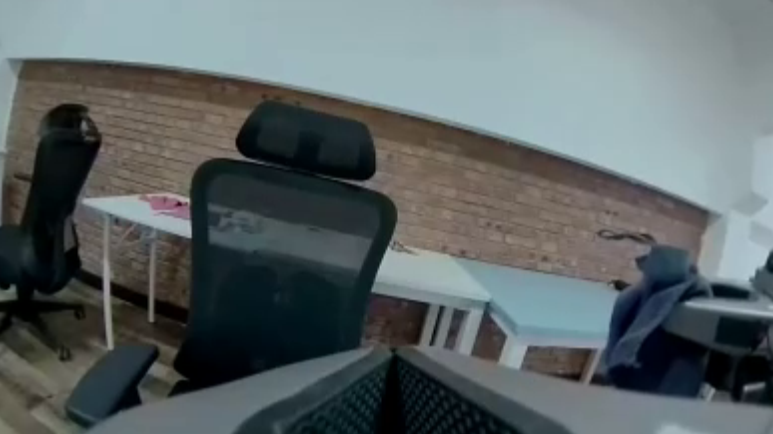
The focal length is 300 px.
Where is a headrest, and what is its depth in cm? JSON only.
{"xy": [296, 139], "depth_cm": 71.9}
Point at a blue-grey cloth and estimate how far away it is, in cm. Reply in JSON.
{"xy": [642, 315], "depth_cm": 16.9}
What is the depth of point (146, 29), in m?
1.26
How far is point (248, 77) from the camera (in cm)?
132.2
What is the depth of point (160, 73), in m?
1.41
